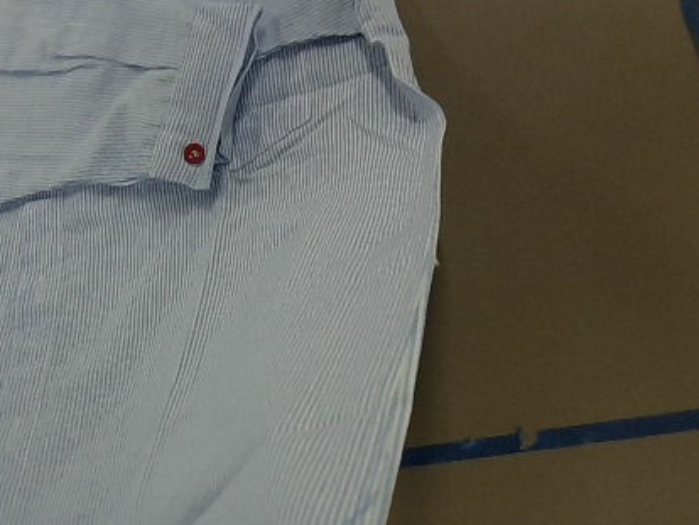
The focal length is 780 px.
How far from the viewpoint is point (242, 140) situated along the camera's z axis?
1.516 feet

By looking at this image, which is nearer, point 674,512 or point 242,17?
point 674,512

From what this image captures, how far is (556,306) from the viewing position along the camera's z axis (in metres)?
0.421

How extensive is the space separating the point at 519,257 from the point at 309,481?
0.728 ft

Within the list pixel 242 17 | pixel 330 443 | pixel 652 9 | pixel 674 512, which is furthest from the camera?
pixel 242 17

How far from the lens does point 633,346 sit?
411mm

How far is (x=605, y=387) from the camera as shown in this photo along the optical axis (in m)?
0.410

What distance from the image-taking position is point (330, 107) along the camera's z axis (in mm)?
456

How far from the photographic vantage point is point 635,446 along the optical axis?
15.90 inches

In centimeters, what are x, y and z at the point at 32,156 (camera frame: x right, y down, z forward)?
(-20.4, -6.9, 49.0)

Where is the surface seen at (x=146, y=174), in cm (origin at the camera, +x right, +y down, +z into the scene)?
(-12.3, -5.3, 46.7)

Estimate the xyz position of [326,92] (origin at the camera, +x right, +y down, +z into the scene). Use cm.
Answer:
(-1.4, -10.0, 45.9)

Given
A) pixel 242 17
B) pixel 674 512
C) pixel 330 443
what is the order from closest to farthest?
1. pixel 330 443
2. pixel 674 512
3. pixel 242 17

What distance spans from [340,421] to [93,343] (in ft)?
0.687

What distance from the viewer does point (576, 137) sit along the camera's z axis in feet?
1.415

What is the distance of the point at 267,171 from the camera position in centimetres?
45.7

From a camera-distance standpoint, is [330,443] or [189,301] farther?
[189,301]

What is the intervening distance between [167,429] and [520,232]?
0.215 m

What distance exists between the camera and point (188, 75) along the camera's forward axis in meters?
0.477

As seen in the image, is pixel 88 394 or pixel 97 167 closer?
pixel 88 394

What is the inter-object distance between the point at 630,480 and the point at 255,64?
310 mm

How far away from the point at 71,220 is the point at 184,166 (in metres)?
0.079

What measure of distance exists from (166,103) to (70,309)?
0.139 meters
